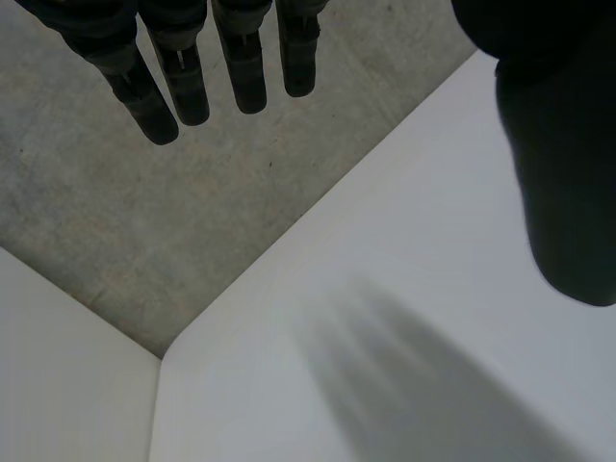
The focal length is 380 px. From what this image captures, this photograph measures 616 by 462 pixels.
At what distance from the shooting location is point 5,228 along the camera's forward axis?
523 millimetres

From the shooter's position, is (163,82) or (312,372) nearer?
(312,372)

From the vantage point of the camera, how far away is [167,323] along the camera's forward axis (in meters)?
0.626

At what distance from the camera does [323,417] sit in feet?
0.952

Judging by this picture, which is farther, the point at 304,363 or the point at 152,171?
the point at 152,171

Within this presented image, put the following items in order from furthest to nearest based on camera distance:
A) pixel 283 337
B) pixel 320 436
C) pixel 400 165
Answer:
pixel 400 165, pixel 283 337, pixel 320 436

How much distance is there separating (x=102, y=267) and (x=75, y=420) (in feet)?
0.792

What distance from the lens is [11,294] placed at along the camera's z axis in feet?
1.514

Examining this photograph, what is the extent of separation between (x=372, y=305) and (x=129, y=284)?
16.47 inches

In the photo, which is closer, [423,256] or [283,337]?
[423,256]

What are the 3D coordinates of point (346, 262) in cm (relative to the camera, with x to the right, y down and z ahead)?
(4.3, 3.2, 43.7)

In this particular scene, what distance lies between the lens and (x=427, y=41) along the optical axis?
2.054 feet

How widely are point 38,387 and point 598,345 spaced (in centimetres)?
48.5

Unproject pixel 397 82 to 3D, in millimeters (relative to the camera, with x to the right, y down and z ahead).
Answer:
(149, -254, 630)

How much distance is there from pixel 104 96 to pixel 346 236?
384 mm

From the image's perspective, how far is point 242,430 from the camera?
1.133 feet

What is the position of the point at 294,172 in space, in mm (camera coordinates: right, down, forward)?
(-24, -101, 620)

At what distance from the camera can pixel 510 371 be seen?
0.219m

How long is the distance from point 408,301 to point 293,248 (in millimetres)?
273

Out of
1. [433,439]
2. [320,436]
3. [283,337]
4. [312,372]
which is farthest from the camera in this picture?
[283,337]

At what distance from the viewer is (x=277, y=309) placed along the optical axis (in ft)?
1.530

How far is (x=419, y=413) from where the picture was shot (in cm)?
23.9

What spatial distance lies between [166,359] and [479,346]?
501 mm
